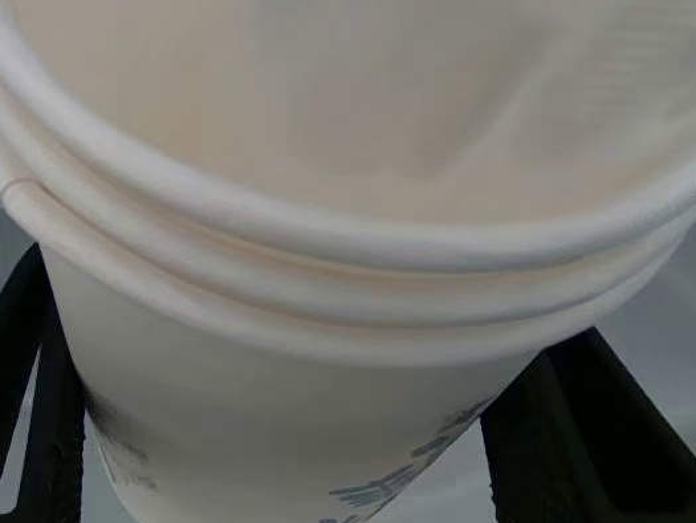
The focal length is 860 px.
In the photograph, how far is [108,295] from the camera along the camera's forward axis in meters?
0.076

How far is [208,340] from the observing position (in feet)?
0.250

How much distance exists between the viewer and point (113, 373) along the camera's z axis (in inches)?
3.69

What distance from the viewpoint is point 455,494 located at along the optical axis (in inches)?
9.87
